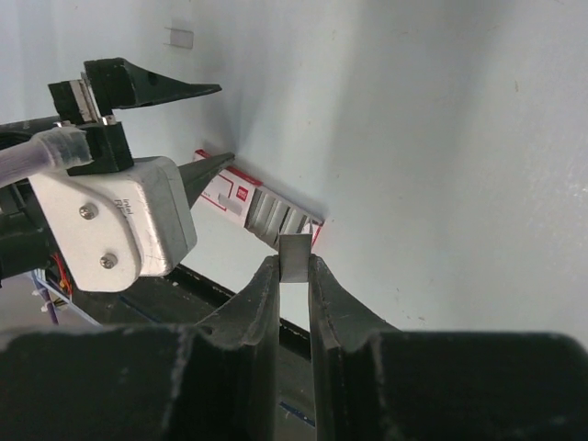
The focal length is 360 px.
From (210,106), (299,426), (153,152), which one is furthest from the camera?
(153,152)

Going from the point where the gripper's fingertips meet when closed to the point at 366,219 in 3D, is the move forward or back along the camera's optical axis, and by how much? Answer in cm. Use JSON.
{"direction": "forward", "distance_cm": 9.8}

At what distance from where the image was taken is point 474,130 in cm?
20.1

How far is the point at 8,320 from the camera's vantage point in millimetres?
630

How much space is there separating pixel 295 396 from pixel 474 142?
0.250 meters

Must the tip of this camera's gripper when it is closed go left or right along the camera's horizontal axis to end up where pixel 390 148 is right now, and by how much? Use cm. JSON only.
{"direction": "right", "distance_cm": 5.9}

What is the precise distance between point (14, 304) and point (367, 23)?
2.279 feet

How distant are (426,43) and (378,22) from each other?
0.108 ft

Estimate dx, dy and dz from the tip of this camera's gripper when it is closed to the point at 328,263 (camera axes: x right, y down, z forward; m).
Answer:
(0.024, 0.013, 0.121)

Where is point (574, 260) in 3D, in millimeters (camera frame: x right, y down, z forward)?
(148, 20, 191)

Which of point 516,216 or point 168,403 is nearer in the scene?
point 168,403

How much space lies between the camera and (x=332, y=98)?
0.239 metres

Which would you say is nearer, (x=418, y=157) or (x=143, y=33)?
(x=418, y=157)

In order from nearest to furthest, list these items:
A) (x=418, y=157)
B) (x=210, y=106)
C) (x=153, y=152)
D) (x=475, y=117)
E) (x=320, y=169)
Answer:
(x=475, y=117) → (x=418, y=157) → (x=320, y=169) → (x=210, y=106) → (x=153, y=152)

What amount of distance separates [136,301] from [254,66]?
296 mm

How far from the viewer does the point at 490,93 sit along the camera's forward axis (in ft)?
0.633

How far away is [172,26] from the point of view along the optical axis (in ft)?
0.967

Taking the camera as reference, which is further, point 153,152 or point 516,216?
point 153,152

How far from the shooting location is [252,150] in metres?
0.282

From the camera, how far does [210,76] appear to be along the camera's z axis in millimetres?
286

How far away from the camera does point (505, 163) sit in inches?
7.74

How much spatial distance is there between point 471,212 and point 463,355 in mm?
199

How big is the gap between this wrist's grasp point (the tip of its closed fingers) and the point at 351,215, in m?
0.111

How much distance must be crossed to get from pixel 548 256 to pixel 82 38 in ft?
1.445

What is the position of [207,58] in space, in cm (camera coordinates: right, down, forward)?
(-7.2, -13.1, 28.4)

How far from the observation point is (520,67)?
0.184 meters

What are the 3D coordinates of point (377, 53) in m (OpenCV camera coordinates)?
(0.048, -0.103, 0.218)
